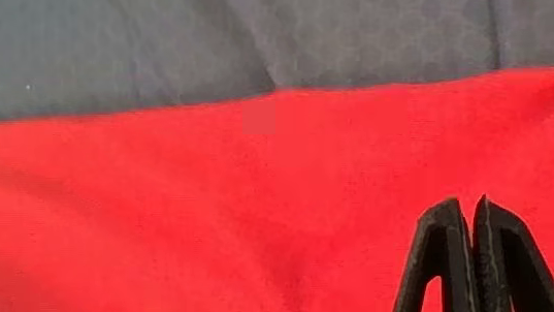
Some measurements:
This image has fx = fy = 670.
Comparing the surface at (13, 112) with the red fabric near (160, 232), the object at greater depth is the surface at (13, 112).
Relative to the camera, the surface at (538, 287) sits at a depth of 9.7 centimeters.
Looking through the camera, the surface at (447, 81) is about 19.9 centimeters away.
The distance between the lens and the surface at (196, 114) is 23.4 centimeters.
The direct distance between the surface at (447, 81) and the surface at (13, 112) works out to 16.7 centimeters.
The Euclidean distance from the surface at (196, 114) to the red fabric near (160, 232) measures 4.2 centimeters.
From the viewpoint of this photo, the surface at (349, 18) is 21.4 centimeters away.
